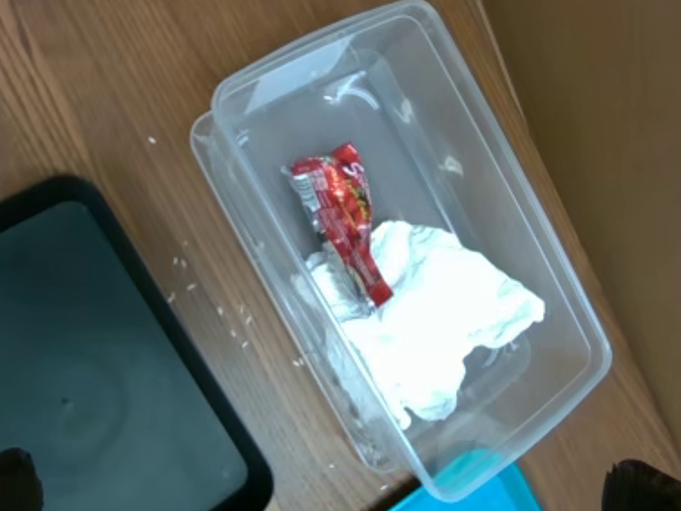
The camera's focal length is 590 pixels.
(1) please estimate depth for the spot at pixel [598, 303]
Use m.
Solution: 0.596 m
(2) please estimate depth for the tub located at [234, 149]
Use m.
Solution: 0.371 m
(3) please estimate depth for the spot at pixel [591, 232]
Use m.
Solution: 0.586 m
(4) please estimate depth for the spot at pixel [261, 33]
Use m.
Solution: 0.494 m
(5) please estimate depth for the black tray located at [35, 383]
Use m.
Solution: 0.396 m
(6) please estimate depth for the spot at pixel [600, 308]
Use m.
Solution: 0.596 m
